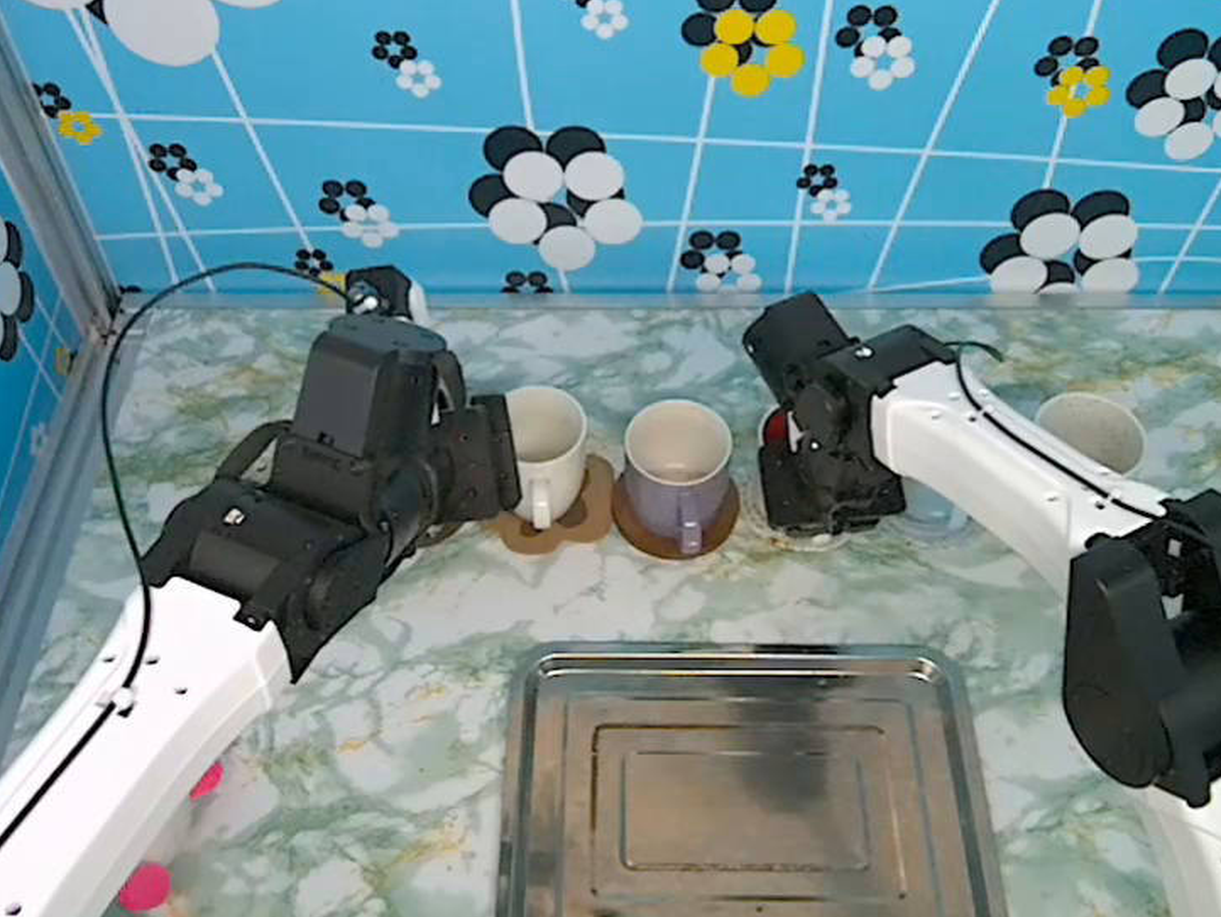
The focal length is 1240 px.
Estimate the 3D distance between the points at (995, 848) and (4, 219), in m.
0.970
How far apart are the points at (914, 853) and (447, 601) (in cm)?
40.7
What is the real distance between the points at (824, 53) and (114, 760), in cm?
82.5
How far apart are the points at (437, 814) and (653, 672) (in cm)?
19.7
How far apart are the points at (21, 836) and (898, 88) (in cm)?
90.4
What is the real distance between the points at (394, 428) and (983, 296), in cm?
84.6
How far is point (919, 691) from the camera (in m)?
0.959
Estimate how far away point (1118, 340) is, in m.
1.198
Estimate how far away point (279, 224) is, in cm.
120.0
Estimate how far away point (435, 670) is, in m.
0.981
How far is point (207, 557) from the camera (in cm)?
52.6
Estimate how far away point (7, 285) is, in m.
1.116
